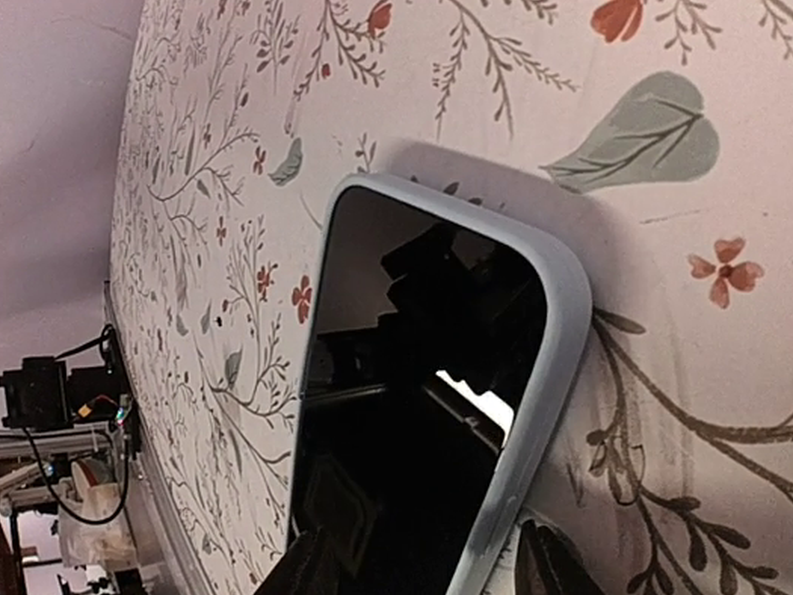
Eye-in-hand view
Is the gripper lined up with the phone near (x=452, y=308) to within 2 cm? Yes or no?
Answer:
No
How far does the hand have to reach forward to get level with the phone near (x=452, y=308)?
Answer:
1 in
